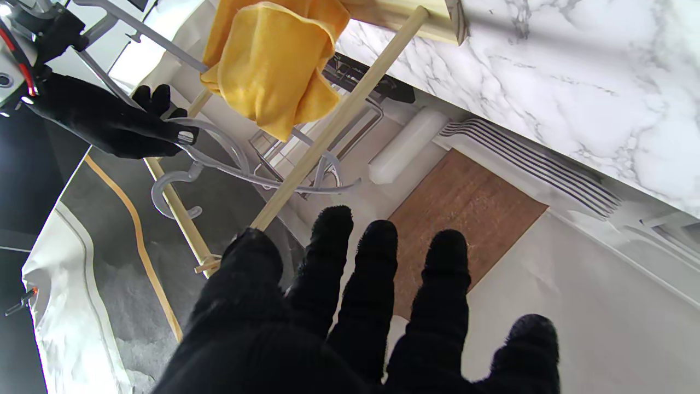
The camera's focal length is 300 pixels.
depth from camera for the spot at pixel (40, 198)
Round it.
302 cm.

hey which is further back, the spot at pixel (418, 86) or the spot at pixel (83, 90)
The spot at pixel (418, 86).

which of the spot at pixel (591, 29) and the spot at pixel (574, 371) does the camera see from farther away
The spot at pixel (574, 371).

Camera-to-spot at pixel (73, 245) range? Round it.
90 cm.

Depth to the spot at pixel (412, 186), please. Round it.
48 cm.

